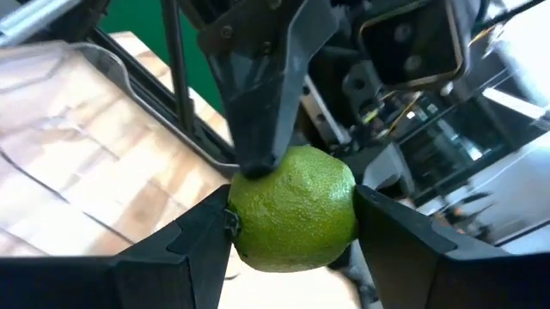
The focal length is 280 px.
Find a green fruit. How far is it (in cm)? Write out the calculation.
Position in the image: (293, 205)
Edge pixels: (286, 154), (302, 269)
Size in pixels = √((302 − 286)² + (269 − 154)²) = 116 px
Real size ≈ 3.7 cm
Distance = focal length × real size ÷ size in pixels = 280 × 3.7 ÷ 116 = 8.9 cm
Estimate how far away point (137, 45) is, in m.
0.57
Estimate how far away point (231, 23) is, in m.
0.12
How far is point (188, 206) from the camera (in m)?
0.41
